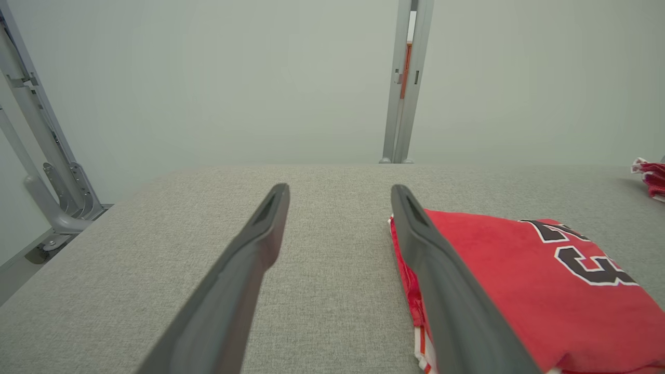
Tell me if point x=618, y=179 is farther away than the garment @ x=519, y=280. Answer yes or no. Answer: yes
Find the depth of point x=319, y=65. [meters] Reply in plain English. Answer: Relative to the camera, point x=319, y=65 sits at a depth of 0.668 m.
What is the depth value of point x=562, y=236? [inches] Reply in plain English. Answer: Point x=562, y=236 is at a depth of 9.7 in.
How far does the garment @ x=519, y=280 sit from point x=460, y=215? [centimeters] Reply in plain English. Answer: Straight-line distance, point x=460, y=215 to the garment @ x=519, y=280: 7.8 cm.
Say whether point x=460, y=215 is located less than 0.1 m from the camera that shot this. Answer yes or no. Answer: no
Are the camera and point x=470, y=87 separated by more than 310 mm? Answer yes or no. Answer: yes
